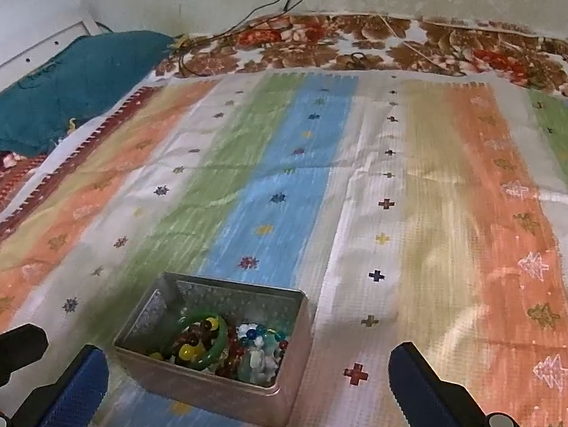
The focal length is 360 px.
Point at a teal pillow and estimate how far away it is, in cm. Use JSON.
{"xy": [67, 86], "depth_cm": 80.9}
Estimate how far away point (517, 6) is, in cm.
63.1
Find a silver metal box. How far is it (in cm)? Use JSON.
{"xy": [288, 387], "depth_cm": 25.2}
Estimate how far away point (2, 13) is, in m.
0.80
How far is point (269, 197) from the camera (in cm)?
48.3
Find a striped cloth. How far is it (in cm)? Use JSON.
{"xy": [432, 222], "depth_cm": 38.7}
